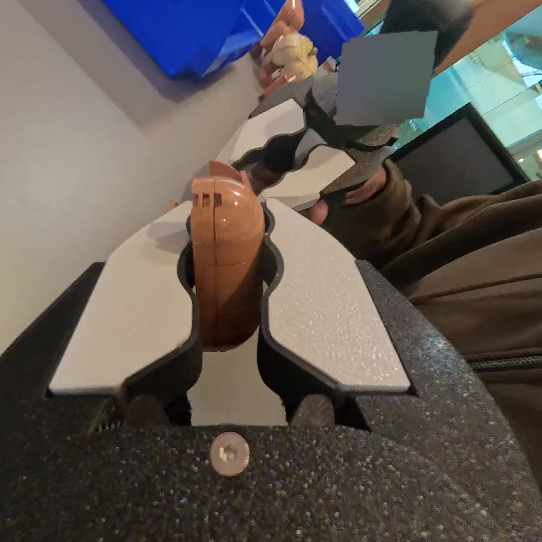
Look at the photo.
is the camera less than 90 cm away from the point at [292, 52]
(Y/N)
Y
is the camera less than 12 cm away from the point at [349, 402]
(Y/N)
Y
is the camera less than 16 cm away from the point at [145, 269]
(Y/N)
Y
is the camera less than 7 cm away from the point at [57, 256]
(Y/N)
N
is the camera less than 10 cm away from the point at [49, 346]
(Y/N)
Y
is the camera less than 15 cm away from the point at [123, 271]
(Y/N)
Y
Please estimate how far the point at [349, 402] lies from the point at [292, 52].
about 49.8 cm
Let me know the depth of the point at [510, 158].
about 85.1 cm
